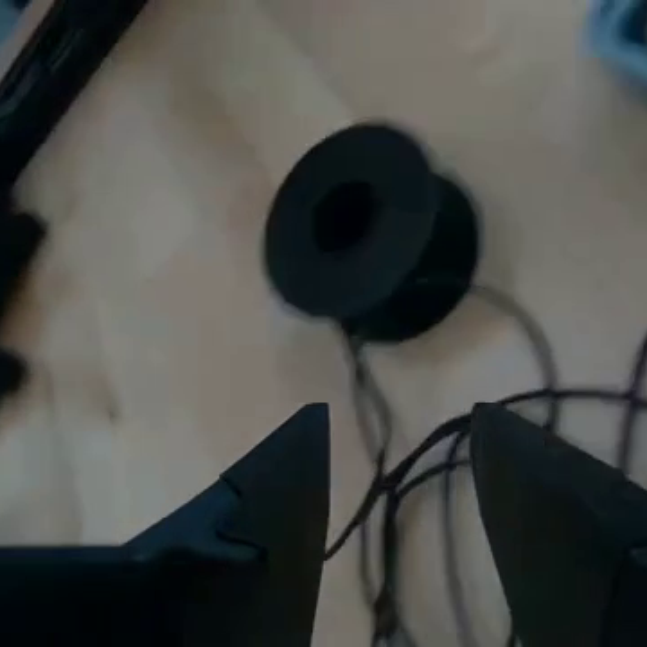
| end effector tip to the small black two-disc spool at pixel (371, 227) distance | 8.6 centimetres. |
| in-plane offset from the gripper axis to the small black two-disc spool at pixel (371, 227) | 0.3 centimetres left / 2.1 centimetres up. |
